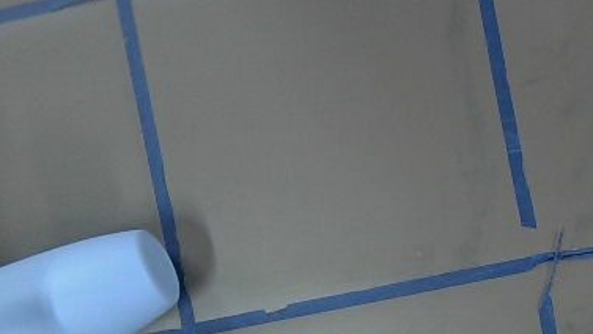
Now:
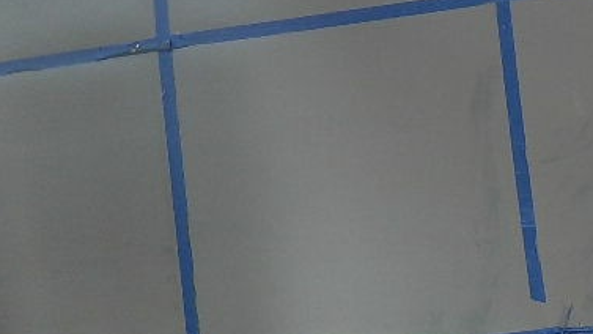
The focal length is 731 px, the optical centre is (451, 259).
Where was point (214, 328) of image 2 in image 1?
[202, 280]
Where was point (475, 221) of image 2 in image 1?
[460, 150]
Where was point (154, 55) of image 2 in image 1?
[112, 1]
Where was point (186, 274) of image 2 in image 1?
[167, 228]
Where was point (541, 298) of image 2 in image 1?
[532, 224]
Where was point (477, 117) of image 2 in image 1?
[453, 43]
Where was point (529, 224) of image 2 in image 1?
[514, 150]
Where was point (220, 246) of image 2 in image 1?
[200, 196]
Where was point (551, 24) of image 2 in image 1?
out of view
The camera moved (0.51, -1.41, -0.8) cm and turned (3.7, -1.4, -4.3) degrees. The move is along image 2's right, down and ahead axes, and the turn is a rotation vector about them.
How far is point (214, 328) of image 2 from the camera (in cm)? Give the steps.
Same point in image 1: (202, 280)
Lens distortion: small
Corrected for the turn = (202, 280) rotated by (-3.7, 1.4, 4.3) degrees = (218, 309)
Parallax in y = 309 - 328 = -19 px
Pixels from centre = 309 - 259 = 50 px
Depth = (focal length × move down - pixels from centre × move ahead) / parallax = (731 × (-1.41) - 50 × (-0.8)) / (-19) = (-1030.71 - (-40)) / (-19) = -990.71 / (-19) = 52.1 cm
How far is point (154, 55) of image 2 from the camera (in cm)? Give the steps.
Same point in image 1: (112, 1)
Lens distortion: small
Corrected for the turn = (112, 1) rotated by (-3.7, 1.4, 4.3) degrees = (158, 32)
Parallax in y = 32 - 55 = -23 px
Pixels from centre = 32 - 259 = -227 px
Depth = (focal length × move down - pixels from centre × move ahead) / parallax = (731 × (-1.41) - (-227) × (-0.8)) / (-23) = (-1030.71 - 181.6) / (-23) = -1212.31 / (-23) = 52.7 cm
